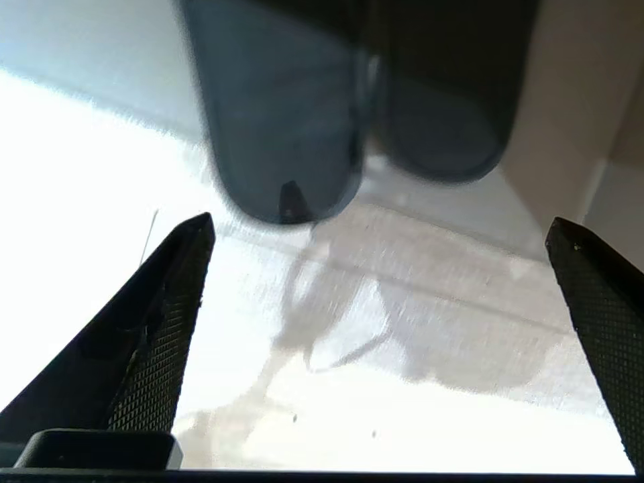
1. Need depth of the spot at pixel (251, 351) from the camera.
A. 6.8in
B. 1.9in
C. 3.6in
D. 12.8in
D. 12.8in
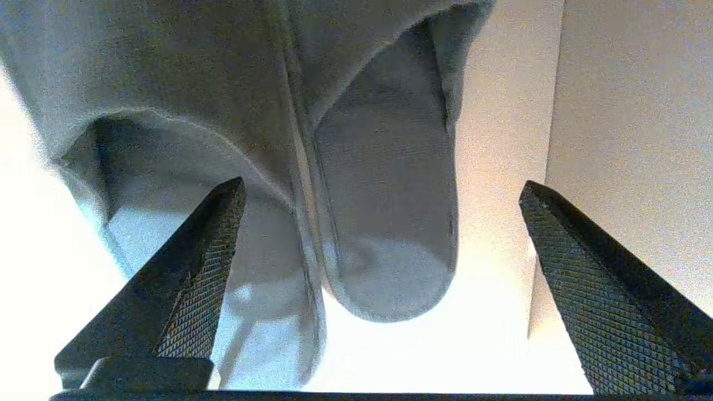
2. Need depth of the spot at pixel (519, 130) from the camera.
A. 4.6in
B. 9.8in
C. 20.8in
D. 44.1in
B. 9.8in
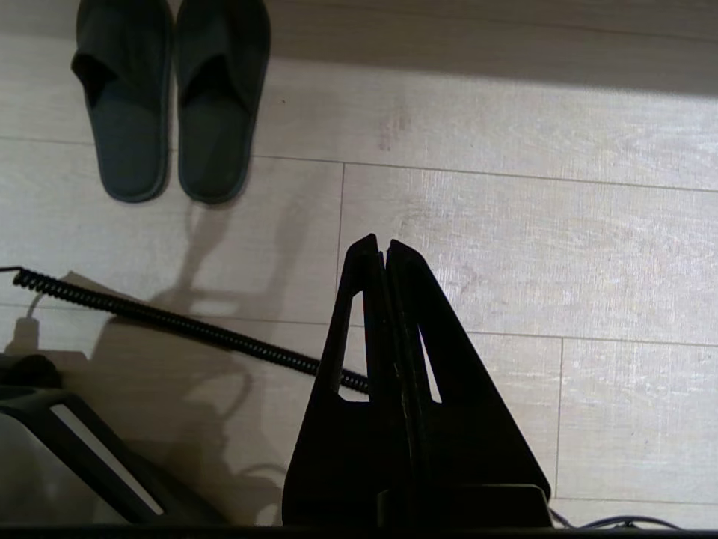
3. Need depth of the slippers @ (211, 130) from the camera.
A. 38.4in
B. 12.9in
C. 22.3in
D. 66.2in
C. 22.3in
